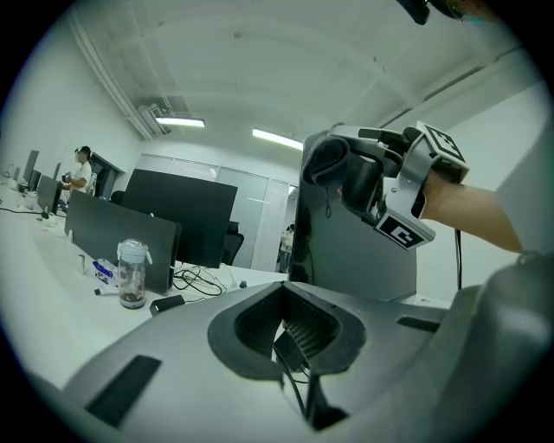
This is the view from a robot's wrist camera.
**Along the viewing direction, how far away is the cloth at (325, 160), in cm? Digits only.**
15.1

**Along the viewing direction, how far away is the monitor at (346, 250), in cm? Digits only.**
28.0

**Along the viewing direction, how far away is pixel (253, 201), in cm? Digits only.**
279.4

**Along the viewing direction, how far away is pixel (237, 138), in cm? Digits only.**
287.4

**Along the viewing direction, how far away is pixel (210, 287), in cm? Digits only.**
49.9

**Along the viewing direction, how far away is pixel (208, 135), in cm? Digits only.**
270.4

